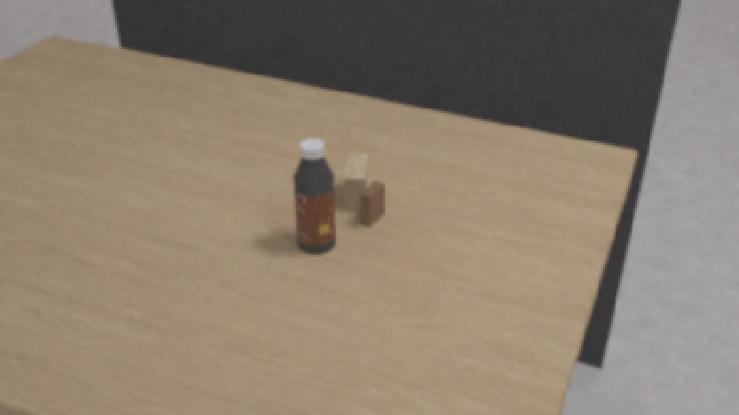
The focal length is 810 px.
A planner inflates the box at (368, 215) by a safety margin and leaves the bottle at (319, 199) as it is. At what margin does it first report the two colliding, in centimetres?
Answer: 4.6 centimetres.
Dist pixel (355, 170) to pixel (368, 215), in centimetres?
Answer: 7.3 centimetres.
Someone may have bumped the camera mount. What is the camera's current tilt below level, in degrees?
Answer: 35°.
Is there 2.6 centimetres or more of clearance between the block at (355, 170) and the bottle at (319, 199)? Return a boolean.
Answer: True
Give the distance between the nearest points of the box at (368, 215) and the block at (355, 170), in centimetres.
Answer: 0.9 centimetres.
